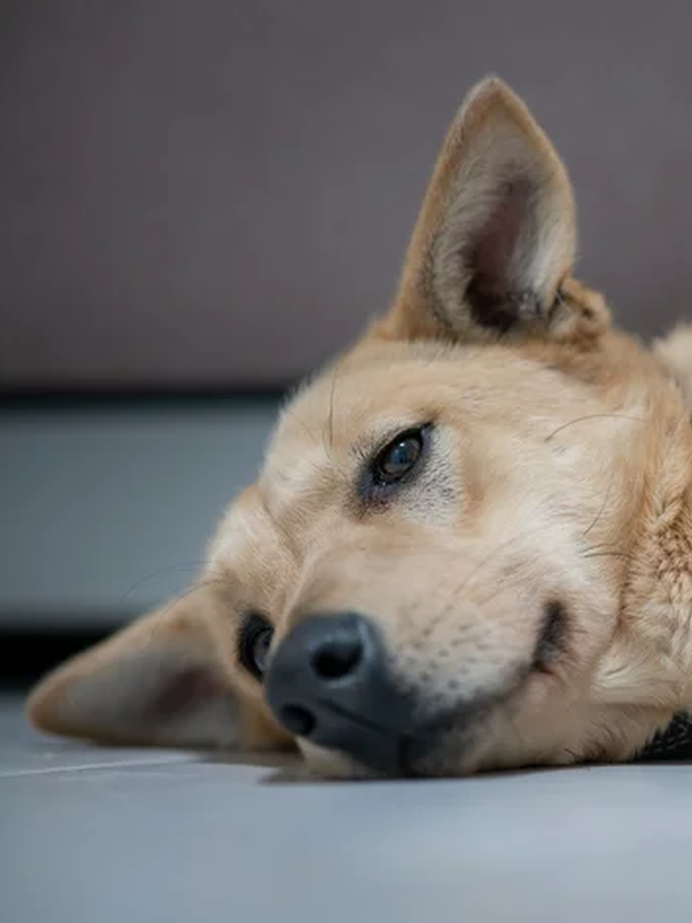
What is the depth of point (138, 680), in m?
0.995
